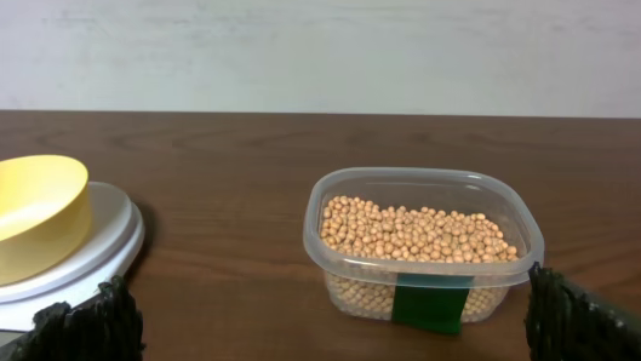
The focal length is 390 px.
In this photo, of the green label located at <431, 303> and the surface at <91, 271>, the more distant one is the surface at <91, 271>.
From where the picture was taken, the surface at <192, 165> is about 490 millimetres away.
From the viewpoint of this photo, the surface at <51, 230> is 268 millimetres away.
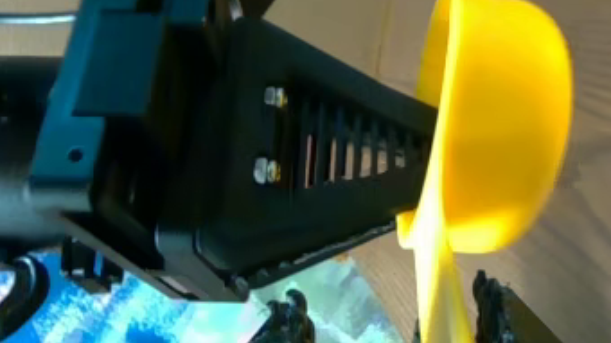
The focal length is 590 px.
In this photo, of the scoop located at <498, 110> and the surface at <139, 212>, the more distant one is the surface at <139, 212>.
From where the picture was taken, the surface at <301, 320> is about 91 millimetres away.
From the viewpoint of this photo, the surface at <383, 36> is 818 millimetres away.
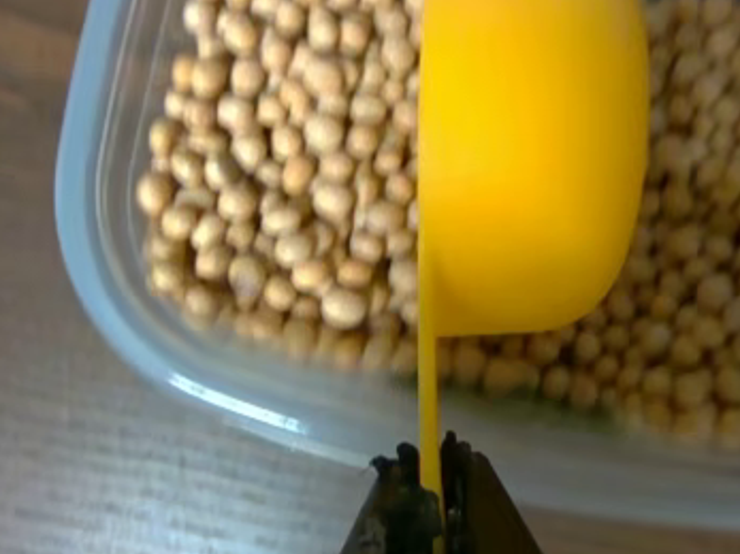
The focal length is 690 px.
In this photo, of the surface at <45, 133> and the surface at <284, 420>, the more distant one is the surface at <45, 133>.
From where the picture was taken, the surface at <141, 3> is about 123 millimetres away.
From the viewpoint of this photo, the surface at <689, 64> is 137 millimetres away.
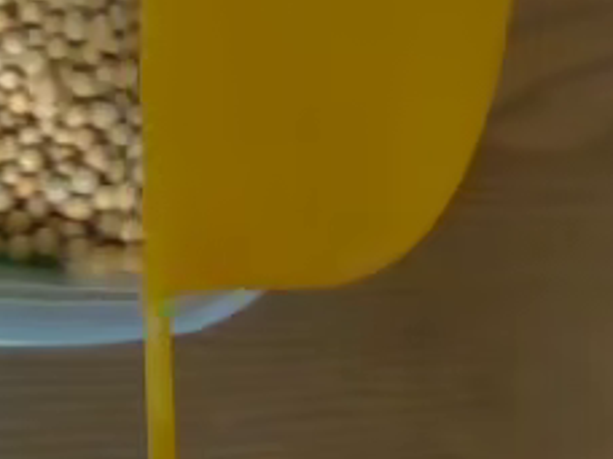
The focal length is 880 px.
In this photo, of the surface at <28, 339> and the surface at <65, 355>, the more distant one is the surface at <65, 355>.
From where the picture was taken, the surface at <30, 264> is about 197 millimetres away.
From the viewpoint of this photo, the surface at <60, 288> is 186 millimetres away.
